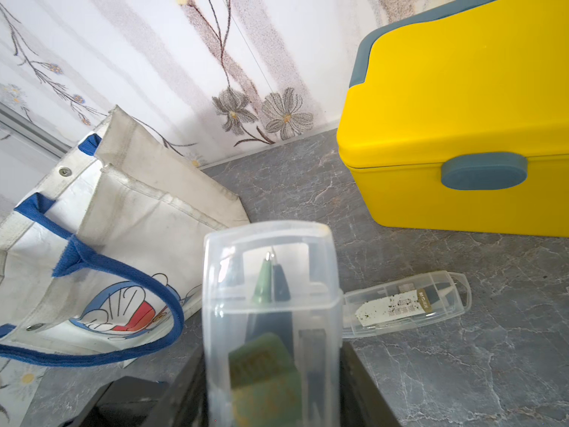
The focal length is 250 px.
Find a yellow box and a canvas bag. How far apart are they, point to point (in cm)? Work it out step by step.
Yellow box: at (485, 101), depth ≈ 16.9 cm
Canvas bag: at (83, 282), depth ≈ 24.2 cm
Offset in the image plane ≈ 34.8 cm
Depth offset = 24.2 - 16.9 = 7.3 cm
Total distance = √(offset in the image plane² + depth offset²) = √(34.8² + 7.3²) = 35.6 cm
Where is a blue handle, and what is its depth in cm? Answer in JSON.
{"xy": [79, 257], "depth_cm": 22.7}
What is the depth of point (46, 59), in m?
0.487
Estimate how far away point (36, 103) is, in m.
0.586
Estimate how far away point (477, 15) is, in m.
0.200
